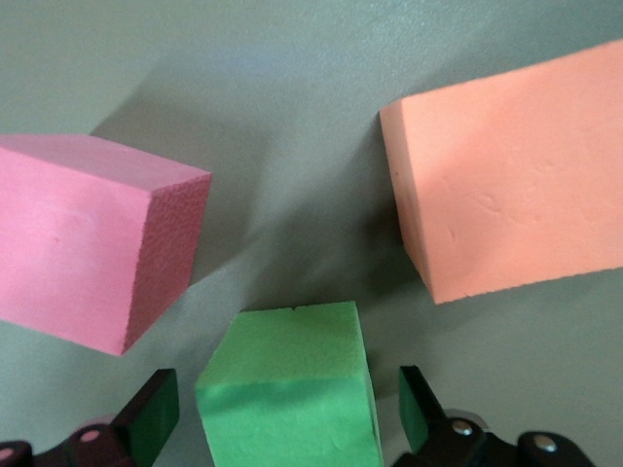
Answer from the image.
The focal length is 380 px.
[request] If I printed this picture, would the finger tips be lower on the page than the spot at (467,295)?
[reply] Yes.
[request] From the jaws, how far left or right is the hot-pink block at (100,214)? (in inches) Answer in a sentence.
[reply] To line the gripper up with the hot-pink block at (100,214), it needs to move 2.1 in to the left.
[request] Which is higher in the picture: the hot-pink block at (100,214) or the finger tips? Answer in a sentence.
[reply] The hot-pink block at (100,214) is higher in the picture.
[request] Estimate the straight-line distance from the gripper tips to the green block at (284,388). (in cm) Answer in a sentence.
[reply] The green block at (284,388) lies roughly 3.9 cm from the fingertips.
